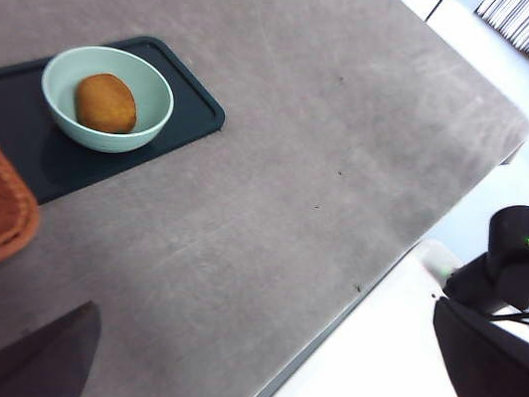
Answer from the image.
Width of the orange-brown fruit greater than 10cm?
no
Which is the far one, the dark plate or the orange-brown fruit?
the dark plate
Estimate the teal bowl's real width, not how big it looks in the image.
12.2cm
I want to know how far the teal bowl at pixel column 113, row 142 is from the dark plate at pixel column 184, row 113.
11.8cm
